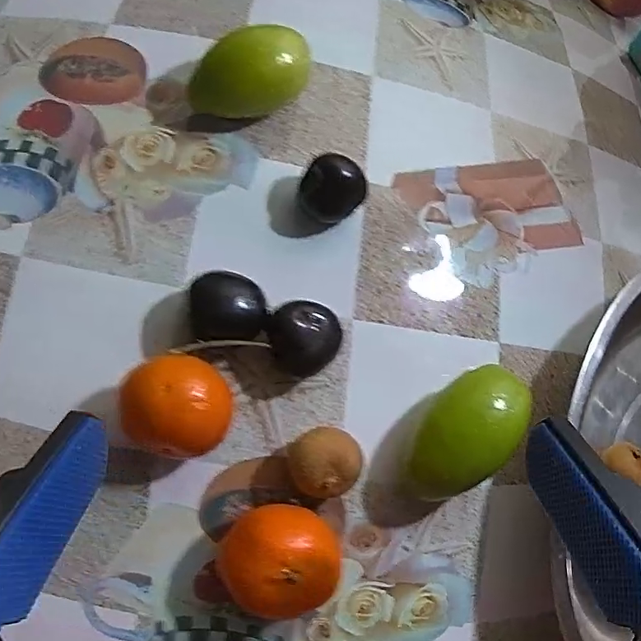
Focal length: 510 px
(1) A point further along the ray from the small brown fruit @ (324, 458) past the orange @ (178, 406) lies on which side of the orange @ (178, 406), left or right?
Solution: left
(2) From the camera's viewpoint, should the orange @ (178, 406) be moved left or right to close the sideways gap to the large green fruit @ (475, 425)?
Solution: right
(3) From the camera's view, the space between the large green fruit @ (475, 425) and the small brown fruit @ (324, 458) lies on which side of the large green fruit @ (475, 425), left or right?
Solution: left
